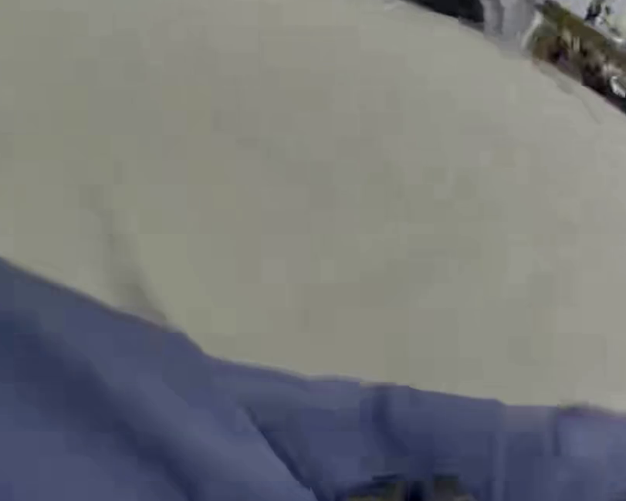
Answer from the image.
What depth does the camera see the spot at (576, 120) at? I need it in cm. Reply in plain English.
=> In camera coordinates, the spot at (576, 120) has a depth of 51.8 cm.
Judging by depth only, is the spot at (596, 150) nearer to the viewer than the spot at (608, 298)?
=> No.
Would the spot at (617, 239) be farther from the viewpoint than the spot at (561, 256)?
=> Yes.
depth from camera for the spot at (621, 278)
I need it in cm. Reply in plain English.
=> Measured from the camera, the spot at (621, 278) is 23.9 cm away.
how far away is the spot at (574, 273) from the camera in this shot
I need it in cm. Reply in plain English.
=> The spot at (574, 273) sits 22.0 cm from the camera.
